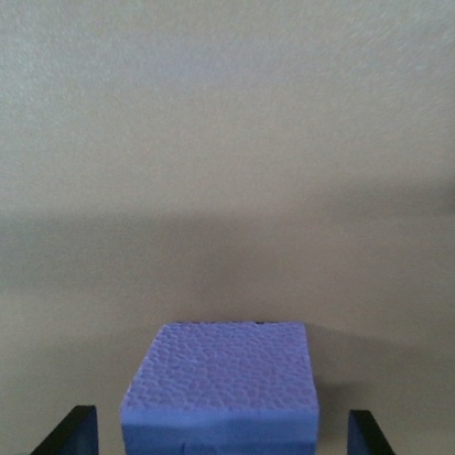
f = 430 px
fingertips → the purple block (cm) = 4.9
